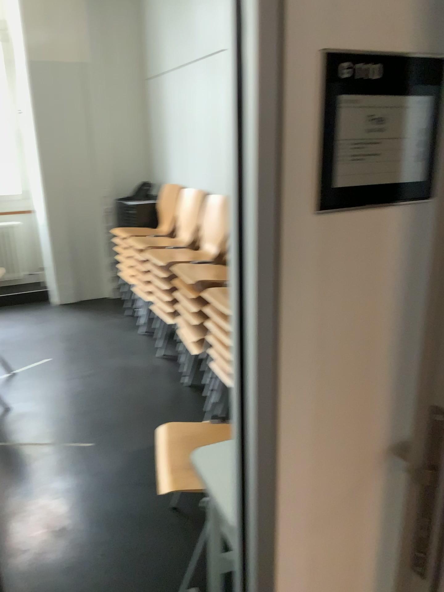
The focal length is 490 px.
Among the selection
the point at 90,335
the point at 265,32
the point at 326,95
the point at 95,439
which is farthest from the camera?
the point at 95,439

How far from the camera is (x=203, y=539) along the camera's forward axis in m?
2.04

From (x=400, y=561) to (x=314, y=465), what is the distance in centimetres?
23

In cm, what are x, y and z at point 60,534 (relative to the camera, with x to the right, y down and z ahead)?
(-69, 105, 211)

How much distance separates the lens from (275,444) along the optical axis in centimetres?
81

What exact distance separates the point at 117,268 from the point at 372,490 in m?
1.67

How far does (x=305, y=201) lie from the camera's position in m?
0.71

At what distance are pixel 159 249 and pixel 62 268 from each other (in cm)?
44

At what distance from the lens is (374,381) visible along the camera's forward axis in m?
0.84

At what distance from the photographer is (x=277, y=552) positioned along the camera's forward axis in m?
0.86

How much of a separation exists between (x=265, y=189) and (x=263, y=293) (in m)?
0.15

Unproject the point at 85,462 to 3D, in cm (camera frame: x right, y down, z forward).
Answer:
(-71, 90, 257)

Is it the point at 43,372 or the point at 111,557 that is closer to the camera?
the point at 111,557

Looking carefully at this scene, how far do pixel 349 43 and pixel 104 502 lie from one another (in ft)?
7.28

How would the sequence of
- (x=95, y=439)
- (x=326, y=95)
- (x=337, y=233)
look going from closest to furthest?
1. (x=326, y=95)
2. (x=337, y=233)
3. (x=95, y=439)

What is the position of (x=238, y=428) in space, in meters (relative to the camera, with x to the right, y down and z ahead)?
(0.05, 0.37, 1.32)

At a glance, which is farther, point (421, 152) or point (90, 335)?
point (90, 335)

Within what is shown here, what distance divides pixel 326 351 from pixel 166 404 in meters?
2.00

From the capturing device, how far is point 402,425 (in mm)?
892

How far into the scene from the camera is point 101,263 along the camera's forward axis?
2334 mm

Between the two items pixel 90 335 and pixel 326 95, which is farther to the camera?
pixel 90 335

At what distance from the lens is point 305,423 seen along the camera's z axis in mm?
826

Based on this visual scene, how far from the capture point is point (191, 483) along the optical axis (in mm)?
1886
